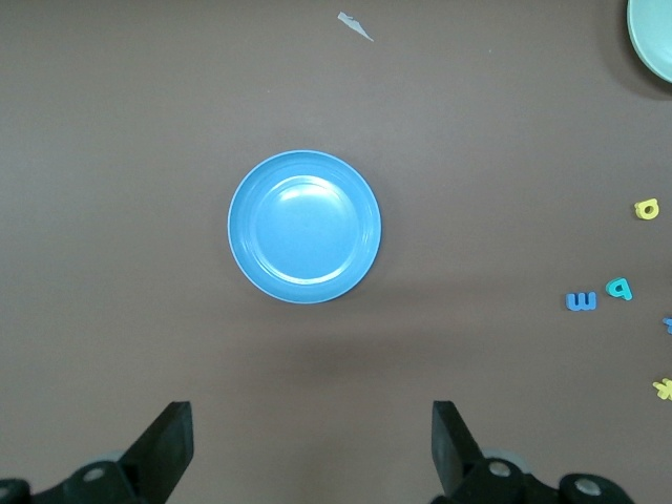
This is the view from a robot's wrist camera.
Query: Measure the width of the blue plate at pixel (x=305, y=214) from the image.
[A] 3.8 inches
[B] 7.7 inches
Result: [B] 7.7 inches
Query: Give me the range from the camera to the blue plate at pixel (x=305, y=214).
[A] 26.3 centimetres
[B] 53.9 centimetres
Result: [B] 53.9 centimetres
